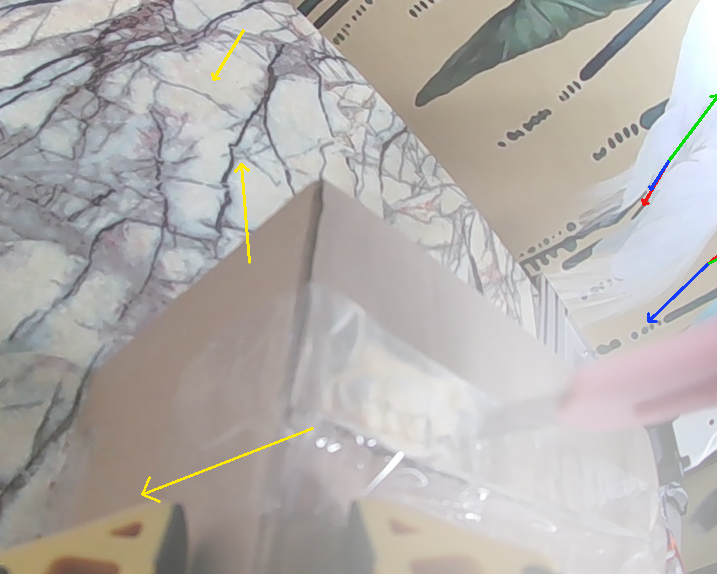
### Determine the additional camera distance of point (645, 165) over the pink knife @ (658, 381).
20.5 in

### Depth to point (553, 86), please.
23.2 in

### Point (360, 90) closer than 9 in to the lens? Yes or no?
no

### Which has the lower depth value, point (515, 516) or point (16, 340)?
point (515, 516)

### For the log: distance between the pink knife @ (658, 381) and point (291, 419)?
2.7 in

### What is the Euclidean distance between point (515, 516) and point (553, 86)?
22.8 in

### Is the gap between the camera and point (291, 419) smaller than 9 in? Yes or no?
yes

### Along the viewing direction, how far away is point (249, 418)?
4.0 in

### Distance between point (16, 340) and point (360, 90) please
17.9 in

